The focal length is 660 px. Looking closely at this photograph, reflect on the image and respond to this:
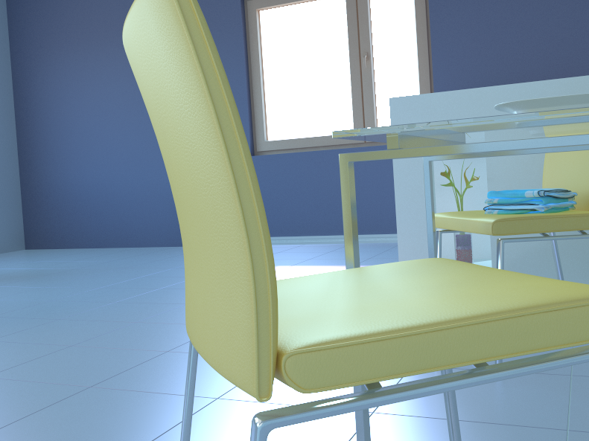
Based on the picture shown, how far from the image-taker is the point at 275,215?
519cm

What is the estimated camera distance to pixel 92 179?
589 cm

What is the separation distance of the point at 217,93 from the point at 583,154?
1.65m

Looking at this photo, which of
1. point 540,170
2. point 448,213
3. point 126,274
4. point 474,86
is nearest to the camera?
point 448,213

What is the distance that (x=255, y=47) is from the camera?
5187mm

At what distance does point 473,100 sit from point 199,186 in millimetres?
1960

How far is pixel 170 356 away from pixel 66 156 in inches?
175

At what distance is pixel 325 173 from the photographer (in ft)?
16.4

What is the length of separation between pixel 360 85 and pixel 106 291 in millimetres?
2480

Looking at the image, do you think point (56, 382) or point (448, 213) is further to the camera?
point (448, 213)

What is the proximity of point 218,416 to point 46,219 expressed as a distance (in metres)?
5.16

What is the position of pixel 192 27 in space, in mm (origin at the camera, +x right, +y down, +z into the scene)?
(-85, -160, 541)

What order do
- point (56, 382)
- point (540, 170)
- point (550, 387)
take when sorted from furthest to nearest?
point (540, 170) > point (56, 382) > point (550, 387)

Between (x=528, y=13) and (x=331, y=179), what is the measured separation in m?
1.77

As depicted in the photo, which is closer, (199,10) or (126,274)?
(199,10)

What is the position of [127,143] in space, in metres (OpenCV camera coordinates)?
(-1.45, -0.67, 5.70)

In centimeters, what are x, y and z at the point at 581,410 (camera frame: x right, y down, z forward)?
(59, 39, 138)

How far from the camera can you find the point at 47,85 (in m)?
6.02

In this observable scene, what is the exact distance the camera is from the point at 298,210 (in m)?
5.11

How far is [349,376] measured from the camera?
0.59 metres

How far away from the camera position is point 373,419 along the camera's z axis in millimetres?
1407

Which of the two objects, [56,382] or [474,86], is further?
[474,86]

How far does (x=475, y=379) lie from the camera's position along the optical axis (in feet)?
2.04
